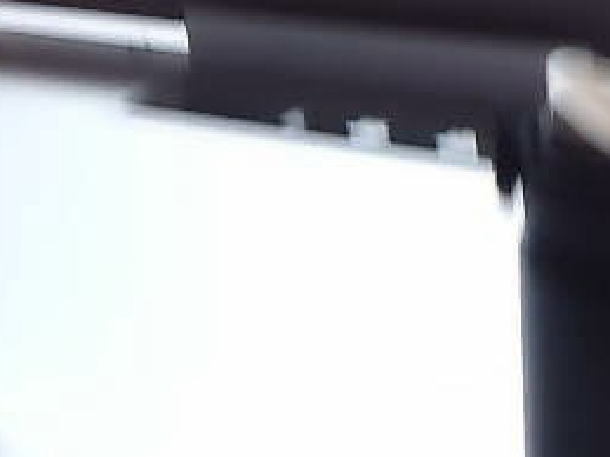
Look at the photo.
In the comparison between the spot at 272,97 and the spot at 83,34, the closer to the camera is the spot at 272,97.
Measured from the camera, the spot at 163,366 is 0.565 metres away.
The scene depth at the spot at 378,356 is 0.545 metres.
